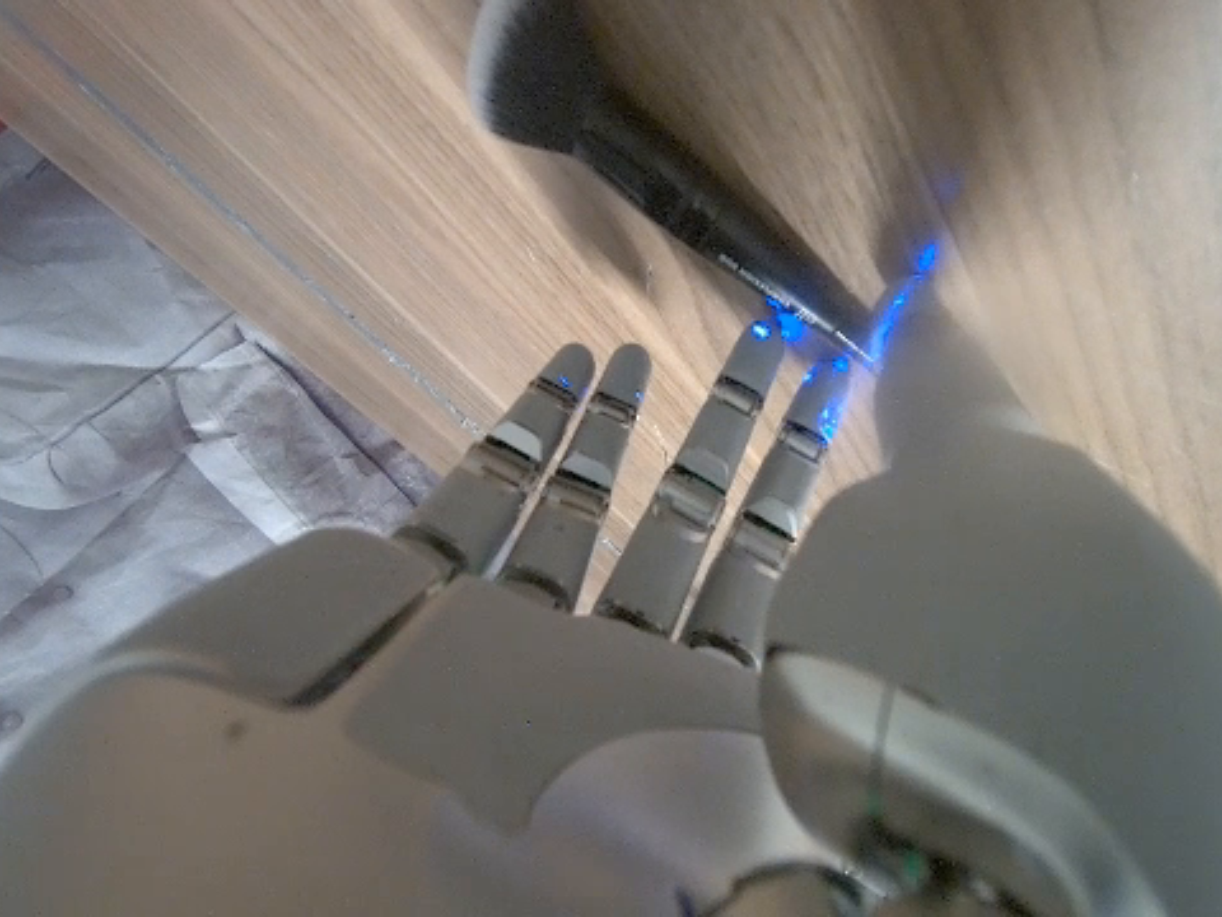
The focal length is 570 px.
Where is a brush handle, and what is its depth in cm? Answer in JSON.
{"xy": [635, 154], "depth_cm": 13.2}
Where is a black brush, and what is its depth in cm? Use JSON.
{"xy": [548, 103], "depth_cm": 12.8}
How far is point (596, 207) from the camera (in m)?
0.17
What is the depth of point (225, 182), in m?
0.30
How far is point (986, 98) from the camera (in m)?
0.10
